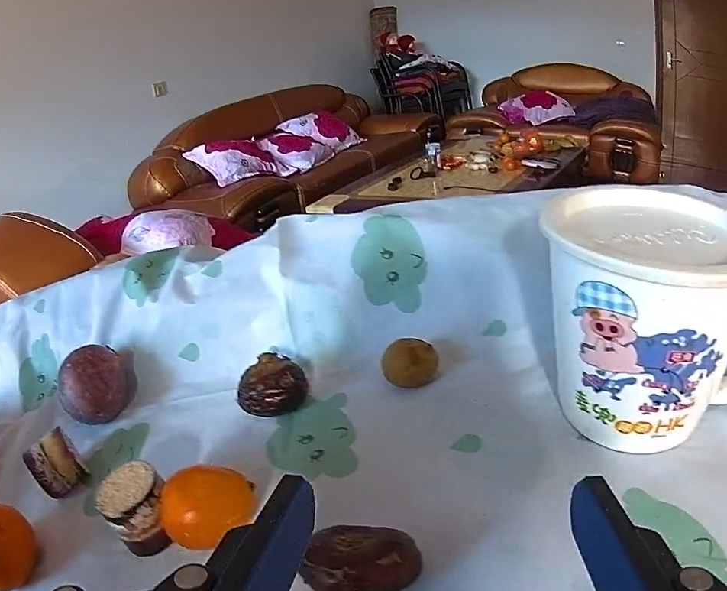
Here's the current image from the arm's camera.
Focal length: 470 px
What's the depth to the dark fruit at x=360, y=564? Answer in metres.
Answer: 0.128 metres.
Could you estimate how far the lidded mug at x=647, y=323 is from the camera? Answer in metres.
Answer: Estimated at 0.137 metres.
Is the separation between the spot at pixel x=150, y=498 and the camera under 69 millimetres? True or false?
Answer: False
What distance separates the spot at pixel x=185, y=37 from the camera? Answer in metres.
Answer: Depth: 2.591 metres.
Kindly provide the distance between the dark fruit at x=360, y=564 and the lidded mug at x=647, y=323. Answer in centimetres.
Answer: It comes to 12.4 centimetres.
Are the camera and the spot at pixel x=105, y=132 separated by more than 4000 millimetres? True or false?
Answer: False
